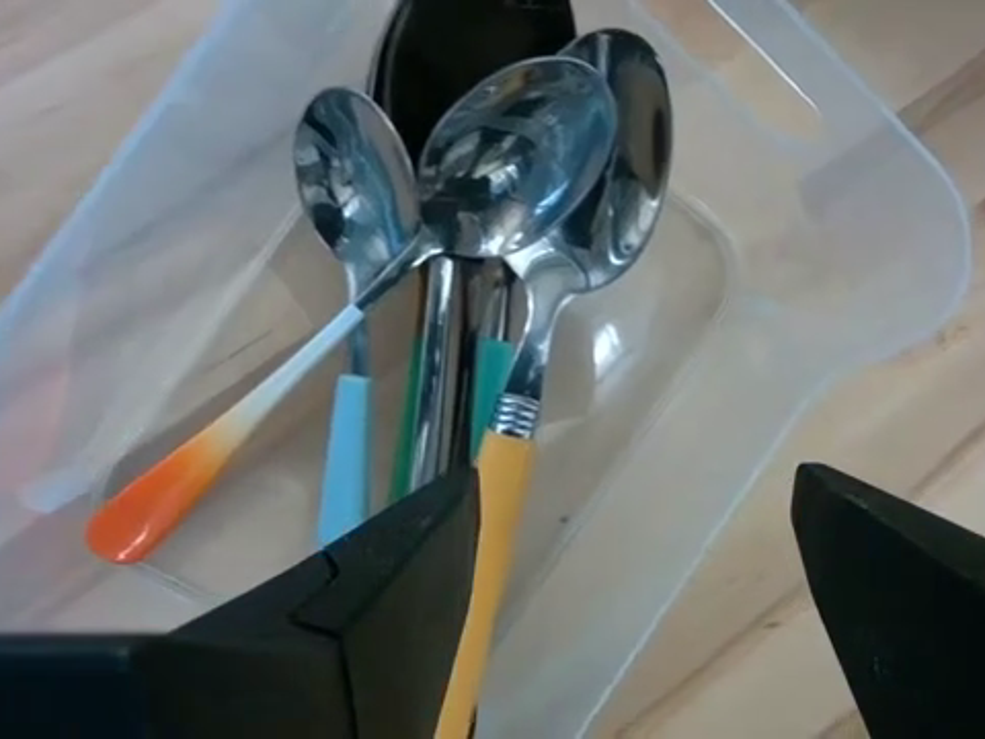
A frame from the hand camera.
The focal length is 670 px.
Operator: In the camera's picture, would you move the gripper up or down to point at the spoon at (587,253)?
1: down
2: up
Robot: 2
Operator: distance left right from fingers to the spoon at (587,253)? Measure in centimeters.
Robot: 0.8 centimetres to the left
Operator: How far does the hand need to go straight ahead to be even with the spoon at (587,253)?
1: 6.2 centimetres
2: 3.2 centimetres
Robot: 1
